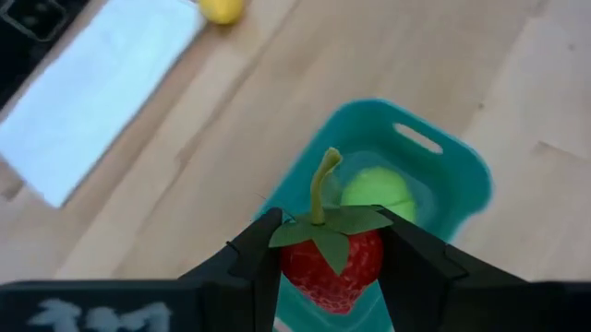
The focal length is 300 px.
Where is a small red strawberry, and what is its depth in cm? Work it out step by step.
Position in the image: (329, 241)
Edges: (306, 214), (382, 263)
Apparent span = sqrt((382 - 306)^2 + (263 - 214)^2) = 90 px
Real span ≈ 2.6 cm
Distance from the camera = focal length * real span / apparent span = 300 * 2.6 / 90 = 8.7 cm
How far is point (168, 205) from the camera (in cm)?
25.9
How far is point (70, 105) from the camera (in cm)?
30.2
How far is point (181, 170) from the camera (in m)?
0.267
